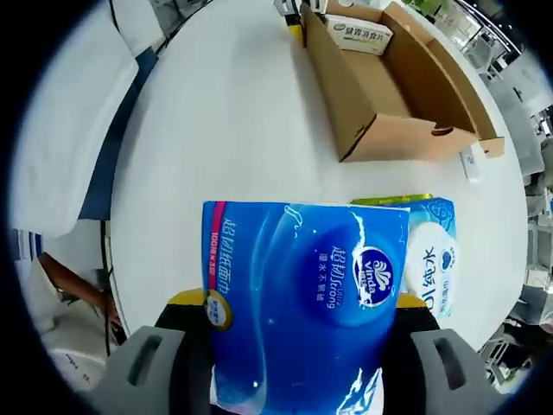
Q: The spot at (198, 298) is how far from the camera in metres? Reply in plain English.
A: I'd estimate 0.080 m.
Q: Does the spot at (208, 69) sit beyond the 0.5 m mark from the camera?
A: no
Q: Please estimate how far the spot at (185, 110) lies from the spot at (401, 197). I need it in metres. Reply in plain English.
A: The distance is about 0.299 m.
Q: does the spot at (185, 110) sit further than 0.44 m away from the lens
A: no
